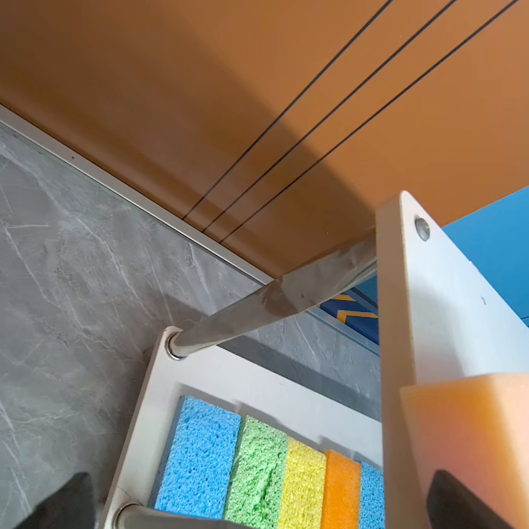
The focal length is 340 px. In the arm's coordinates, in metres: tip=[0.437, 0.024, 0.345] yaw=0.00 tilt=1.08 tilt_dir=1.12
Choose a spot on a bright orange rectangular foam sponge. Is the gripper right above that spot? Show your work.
Bright orange rectangular foam sponge: at (341, 493)
Spot straight below the gripper: (37, 482)
Error right in the image ≈ 0.341 m
Error up in the image ≈ -0.017 m
Image right, in the arm's axes = (cos(yaw), sin(yaw)) = (cos(0.00), sin(0.00)) = (1.000, 0.000)
Image up, in the arm's axes = (-sin(yaw), cos(yaw)) = (0.000, 1.000)
Move = error right * image right + error up * image up = 0.341 * (1.000, 0.000) + (-0.017) * (0.000, 1.000) = (0.341, -0.017) m
New position = tip + move = (0.437, 0.024) + (0.341, -0.017) = (0.778, 0.007) m
Distance to move = sqrt(0.341^2 + (-0.017)^2) = 0.341 m
Lined up (within 0.02 m)? 0.341 >= 0.02, so no
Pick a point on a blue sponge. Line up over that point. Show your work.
Blue sponge: at (192, 489)
Spot straight below the gripper: (37, 482)
Error right in the image ≈ 0.121 m
Error up in the image ≈ -0.007 m
Image right, in the arm's axes = (cos(yaw), sin(yaw)) = (cos(0.00), sin(0.00)) = (1.000, 0.000)
Image up, in the arm's axes = (-sin(yaw), cos(yaw)) = (0.000, 1.000)
Move = error right * image right + error up * image up = 0.121 * (1.000, 0.000) + (-0.007) * (0.000, 1.000) = (0.121, -0.007) m
New position = tip + move = (0.437, 0.024) + (0.121, -0.007) = (0.558, 0.017) m
Distance to move = sqrt(0.121^2 + (-0.007)^2) = 0.121 m
Lined up already (within 0.02 m)? 0.121 >= 0.02, so no
